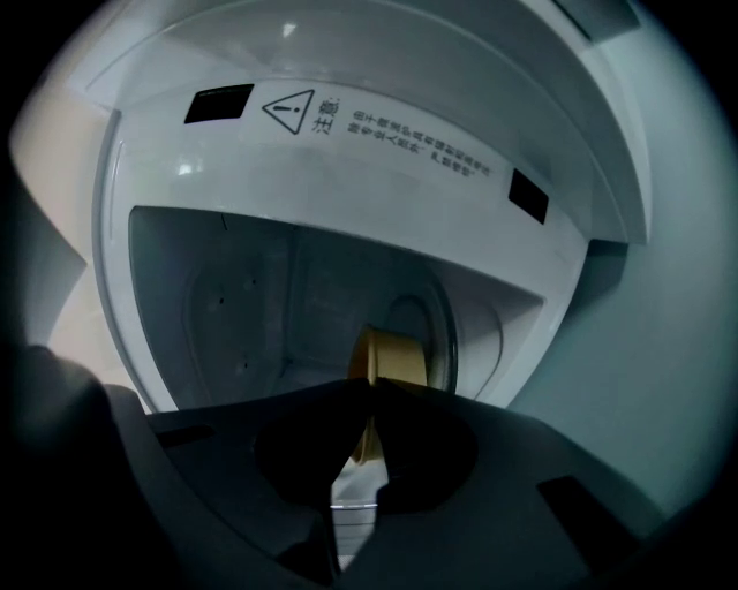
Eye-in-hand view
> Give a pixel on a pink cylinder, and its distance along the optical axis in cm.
I can't tell, because I don't see any pink cylinder.
